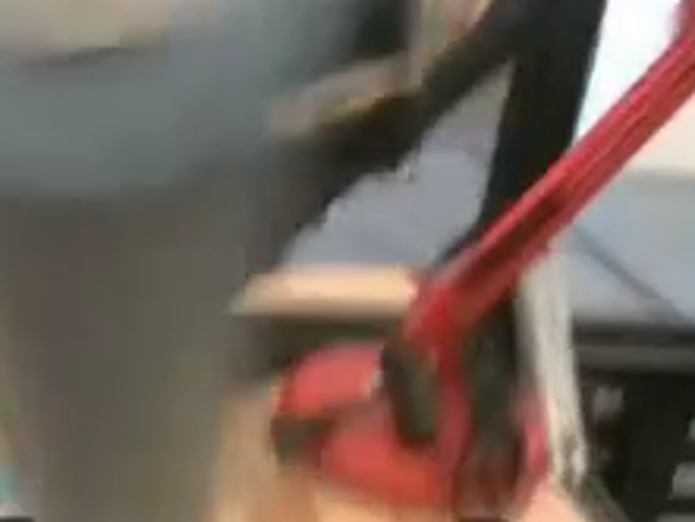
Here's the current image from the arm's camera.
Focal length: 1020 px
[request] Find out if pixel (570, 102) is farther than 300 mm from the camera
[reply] yes
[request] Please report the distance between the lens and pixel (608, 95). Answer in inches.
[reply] 24.4 in
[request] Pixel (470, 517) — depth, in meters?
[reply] 0.519 m
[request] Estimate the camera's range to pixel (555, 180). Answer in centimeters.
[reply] 57.6 cm
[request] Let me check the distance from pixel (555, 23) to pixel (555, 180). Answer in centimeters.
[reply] 9.4 cm
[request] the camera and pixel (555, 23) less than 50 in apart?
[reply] yes
